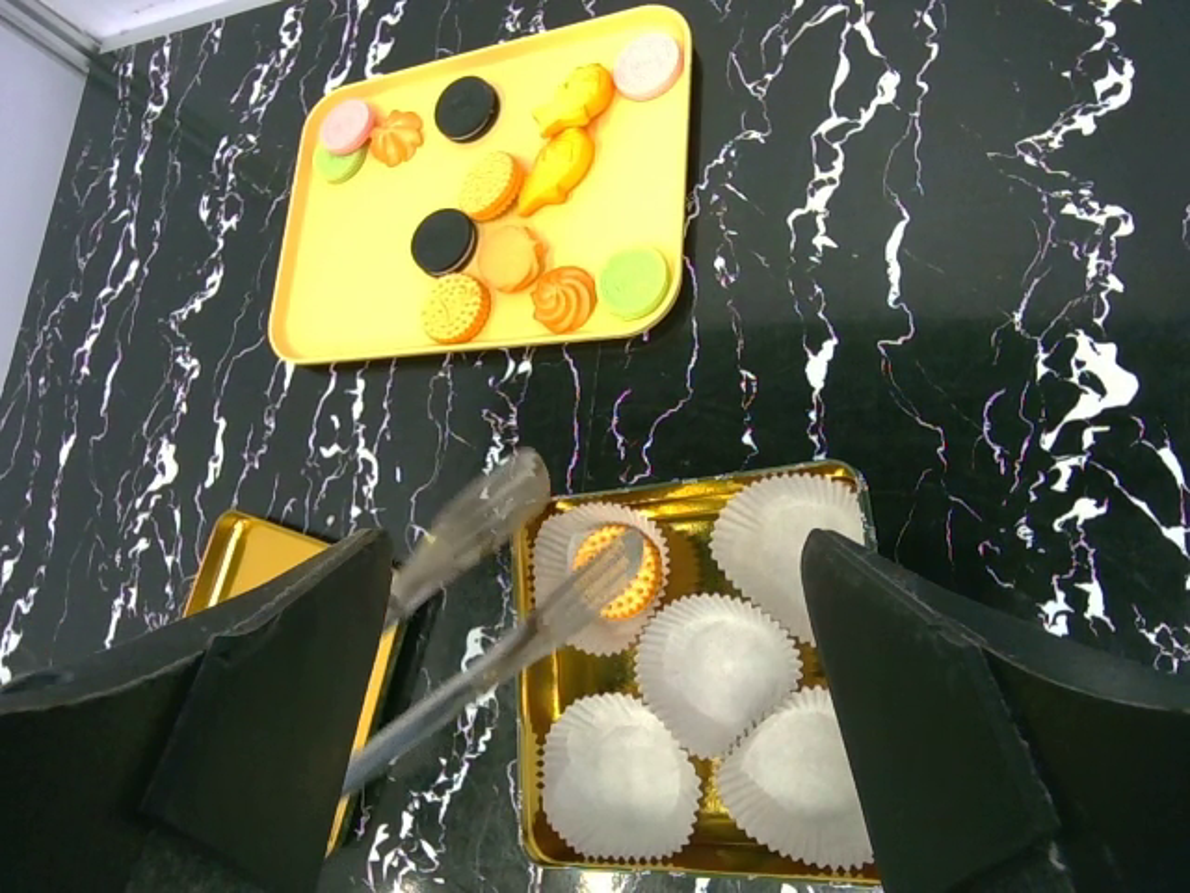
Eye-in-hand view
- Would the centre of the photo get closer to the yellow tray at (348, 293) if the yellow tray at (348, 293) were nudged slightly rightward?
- Yes
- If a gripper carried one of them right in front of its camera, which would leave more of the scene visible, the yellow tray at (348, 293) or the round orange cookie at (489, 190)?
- The round orange cookie
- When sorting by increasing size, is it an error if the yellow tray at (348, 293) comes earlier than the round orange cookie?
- Yes
